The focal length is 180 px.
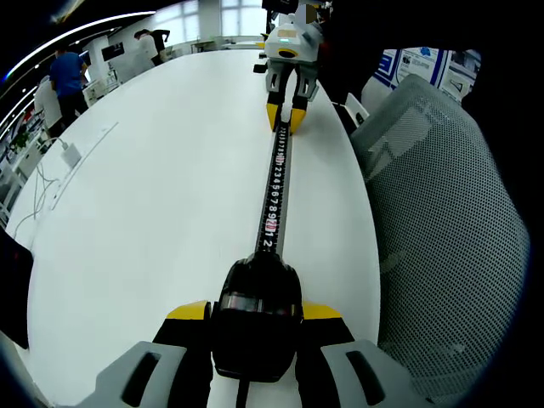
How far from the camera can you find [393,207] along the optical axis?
212mm

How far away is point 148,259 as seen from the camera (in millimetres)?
164

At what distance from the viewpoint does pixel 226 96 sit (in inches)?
14.80

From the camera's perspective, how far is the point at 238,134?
27.9 centimetres

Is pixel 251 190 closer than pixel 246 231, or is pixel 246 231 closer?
pixel 246 231

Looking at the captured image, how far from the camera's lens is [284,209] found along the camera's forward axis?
0.204 meters

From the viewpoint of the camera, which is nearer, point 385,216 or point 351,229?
point 351,229

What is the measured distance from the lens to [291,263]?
17.3 centimetres

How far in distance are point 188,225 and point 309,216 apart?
13.7 centimetres

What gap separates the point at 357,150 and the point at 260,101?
24.0 cm

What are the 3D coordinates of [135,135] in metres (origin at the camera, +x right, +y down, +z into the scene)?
(-0.268, -0.166, 0.288)

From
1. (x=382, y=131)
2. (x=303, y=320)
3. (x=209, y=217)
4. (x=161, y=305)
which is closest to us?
(x=303, y=320)

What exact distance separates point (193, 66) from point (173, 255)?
95.0cm

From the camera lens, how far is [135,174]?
227mm

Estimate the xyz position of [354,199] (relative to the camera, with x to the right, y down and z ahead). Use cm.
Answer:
(12.4, -2.0, 22.0)

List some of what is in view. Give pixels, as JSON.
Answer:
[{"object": "grey mesh chair", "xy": [442, 213]}]

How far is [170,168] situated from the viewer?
234 millimetres

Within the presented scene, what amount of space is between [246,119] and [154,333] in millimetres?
357
